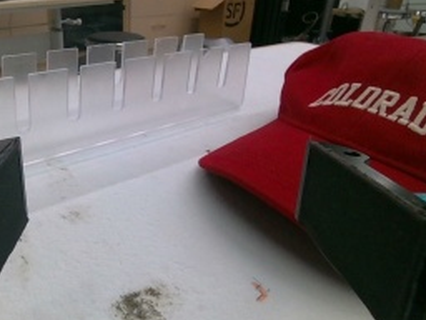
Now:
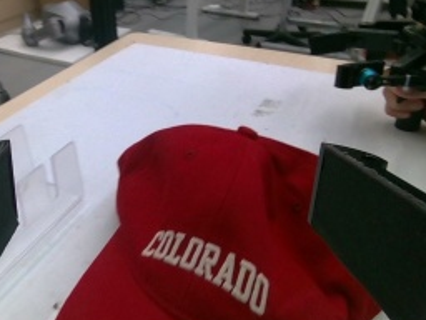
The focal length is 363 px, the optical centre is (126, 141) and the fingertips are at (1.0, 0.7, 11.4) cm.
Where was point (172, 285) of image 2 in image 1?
[339, 120]
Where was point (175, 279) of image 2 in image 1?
[344, 115]
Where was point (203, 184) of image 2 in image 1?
[388, 51]
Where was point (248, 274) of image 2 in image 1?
out of view
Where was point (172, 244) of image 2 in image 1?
[345, 92]
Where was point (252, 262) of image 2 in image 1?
out of view
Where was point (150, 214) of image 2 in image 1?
[323, 82]
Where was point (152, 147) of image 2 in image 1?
[329, 48]
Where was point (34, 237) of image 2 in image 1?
[189, 118]
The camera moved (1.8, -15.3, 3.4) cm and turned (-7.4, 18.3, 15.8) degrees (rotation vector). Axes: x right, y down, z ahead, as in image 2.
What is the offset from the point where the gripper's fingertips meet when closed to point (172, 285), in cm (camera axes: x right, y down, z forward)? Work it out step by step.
Match in image 1: (339, 120)
Lens distortion: small
Without the rotation = (339, 120) rotated by (7.4, -18.3, -15.8) degrees = (190, 40)
Disparity in y = 40 − 285 = -245 px
Pixels from centre = 40 − 141 = -101 px
Depth = (focal length × move down − pixels from centre × move ahead) / disparity = (363 × (-15.3) − (-101) × 3.4) / (-245) = (-5553.9 − (-343.4)) / (-245) = -5210.5 / (-245) = 21.3 cm
Right of the camera = (x − centre x) × depth / focal length = (172 − 126) × 21.3 / 363 = 2.7 cm
Down from the camera = (y − centre y) × depth / focal length = (285 − 141) × 21.3 / 363 = 8.4 cm
From the fingertips = (right, down, depth) − fingertips = (2.7, 8.4, 21.3) − (1.0, 0.7, 11.4) = (1.7, 7.7, 9.9) cm
Would the fingertips close on that exact spot? no
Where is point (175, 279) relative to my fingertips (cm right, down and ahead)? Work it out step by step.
Match in image 1: (344, 115)
Lens distortion: small
Without the rotation = (344, 115) rotated by (7.4, -18.3, -15.8) degrees = (193, 35)
Disparity in y = 35 − 279 = -244 px
Pixels from centre = 35 − 141 = -106 px
Depth = (focal length × move down − pixels from centre × move ahead) / disparity = (363 × (-15.3) − (-106) × 3.4) / (-244) = (-5553.9 − (-360.4)) / (-244) = -5193.5 / (-244) = 21.3 cm
Right of the camera = (x − centre x) × depth / focal length = (175 − 126) × 21.3 / 363 = 2.9 cm
Down from the camera = (y − centre y) × depth / focal length = (279 − 141) × 21.3 / 363 = 8.1 cm
From the fingertips = (right, down, depth) − fingertips = (2.9, 8.1, 21.3) − (1.0, 0.7, 11.4) = (1.9, 7.4, 9.9) cm
Would the fingertips close on that exact spot? no
